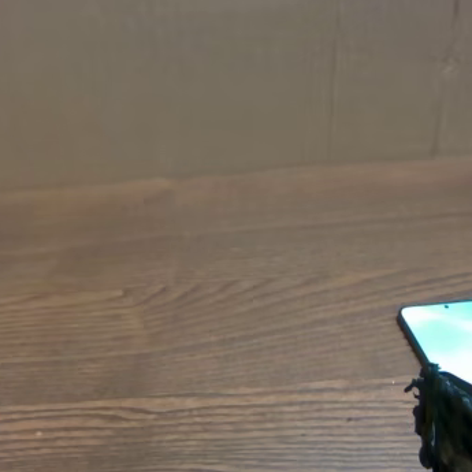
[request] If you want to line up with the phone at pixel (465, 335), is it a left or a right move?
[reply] right
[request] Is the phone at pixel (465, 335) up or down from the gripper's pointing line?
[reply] down
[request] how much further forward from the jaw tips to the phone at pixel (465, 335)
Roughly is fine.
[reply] 18 centimetres
